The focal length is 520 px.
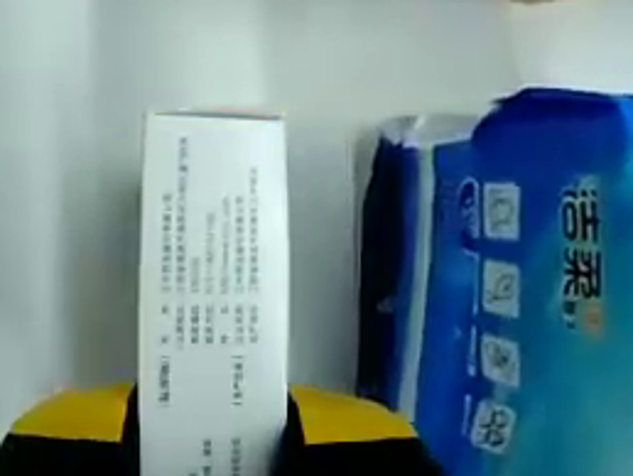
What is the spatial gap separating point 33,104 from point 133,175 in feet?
0.126

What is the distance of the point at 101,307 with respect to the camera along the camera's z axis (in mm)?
149

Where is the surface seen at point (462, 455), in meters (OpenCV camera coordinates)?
(0.043, 0.061, 0.132)

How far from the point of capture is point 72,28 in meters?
0.135

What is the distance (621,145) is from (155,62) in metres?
0.130

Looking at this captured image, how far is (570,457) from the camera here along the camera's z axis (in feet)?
0.314

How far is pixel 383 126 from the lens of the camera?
0.178m

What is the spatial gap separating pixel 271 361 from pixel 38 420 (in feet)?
0.144

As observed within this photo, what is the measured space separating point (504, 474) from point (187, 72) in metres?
0.147

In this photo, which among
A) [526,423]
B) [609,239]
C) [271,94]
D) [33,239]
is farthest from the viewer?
[271,94]

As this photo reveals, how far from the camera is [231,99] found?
15.7cm

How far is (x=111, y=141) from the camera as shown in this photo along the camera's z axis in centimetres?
14.4

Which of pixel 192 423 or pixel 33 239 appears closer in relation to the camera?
pixel 192 423

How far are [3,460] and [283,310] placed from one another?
0.183ft

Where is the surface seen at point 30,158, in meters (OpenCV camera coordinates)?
(-0.084, -0.022, 0.136)

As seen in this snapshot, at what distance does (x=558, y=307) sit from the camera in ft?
0.333

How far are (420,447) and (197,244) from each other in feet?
0.180

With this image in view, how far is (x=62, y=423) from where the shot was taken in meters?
0.080

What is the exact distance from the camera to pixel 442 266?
144 mm

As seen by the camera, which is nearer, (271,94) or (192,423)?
(192,423)

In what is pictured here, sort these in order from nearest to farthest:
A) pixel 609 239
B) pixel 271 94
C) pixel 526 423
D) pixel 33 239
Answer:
pixel 609 239 < pixel 526 423 < pixel 33 239 < pixel 271 94

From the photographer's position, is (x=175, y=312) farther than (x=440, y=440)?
No

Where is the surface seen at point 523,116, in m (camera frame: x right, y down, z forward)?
(0.047, -0.025, 0.107)
